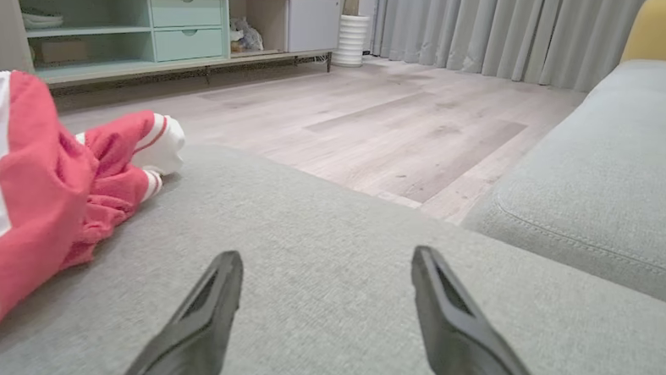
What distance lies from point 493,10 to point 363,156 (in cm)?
245.1

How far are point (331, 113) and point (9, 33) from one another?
1.352 m

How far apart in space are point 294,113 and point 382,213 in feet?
5.732

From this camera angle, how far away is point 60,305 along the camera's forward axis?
224 mm

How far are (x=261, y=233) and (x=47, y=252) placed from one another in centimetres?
13.7

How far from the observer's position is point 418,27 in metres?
3.751

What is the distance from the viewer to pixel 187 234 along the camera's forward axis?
30.0 cm

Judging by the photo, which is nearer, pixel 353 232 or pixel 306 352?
pixel 306 352

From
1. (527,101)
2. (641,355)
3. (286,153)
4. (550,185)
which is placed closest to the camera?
(641,355)

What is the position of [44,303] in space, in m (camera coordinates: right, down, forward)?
(-0.164, 0.065, 0.225)

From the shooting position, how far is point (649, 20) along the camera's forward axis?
87.89 inches

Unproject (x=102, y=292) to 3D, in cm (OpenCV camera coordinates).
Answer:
(-13.5, 6.1, 23.5)

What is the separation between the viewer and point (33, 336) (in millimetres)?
203

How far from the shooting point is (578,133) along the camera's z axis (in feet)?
2.439

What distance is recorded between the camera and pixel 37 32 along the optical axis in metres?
1.646

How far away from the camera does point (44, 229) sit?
0.212m

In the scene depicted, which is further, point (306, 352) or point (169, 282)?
point (169, 282)

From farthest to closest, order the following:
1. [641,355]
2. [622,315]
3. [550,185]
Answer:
[550,185] > [622,315] > [641,355]

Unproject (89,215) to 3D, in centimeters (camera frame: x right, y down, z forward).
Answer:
(-15.6, 1.8, 26.1)

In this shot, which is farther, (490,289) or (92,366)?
(490,289)

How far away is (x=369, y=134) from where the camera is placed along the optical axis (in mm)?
1843

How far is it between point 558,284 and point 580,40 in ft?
11.264

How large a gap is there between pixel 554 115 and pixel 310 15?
1.582 m
